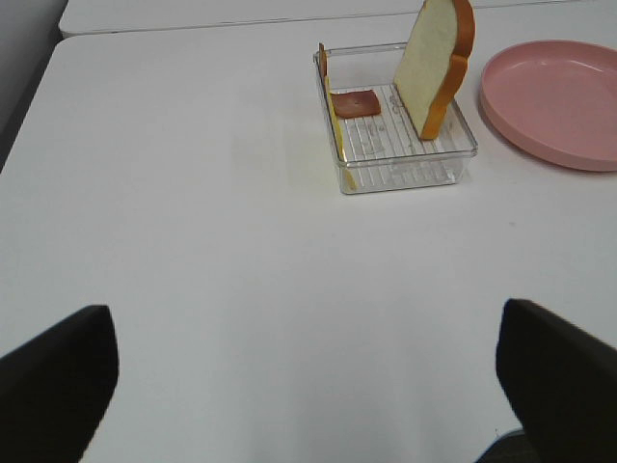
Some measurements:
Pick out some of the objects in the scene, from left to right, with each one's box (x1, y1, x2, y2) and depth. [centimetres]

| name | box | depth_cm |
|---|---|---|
| brown sausage piece | [318, 42, 327, 80] | 51.5 |
| brown sausage piece | [331, 90, 381, 119] | 55.8 |
| bread slice | [394, 0, 475, 140] | 48.6 |
| pink plate | [480, 41, 617, 171] | 55.8 |

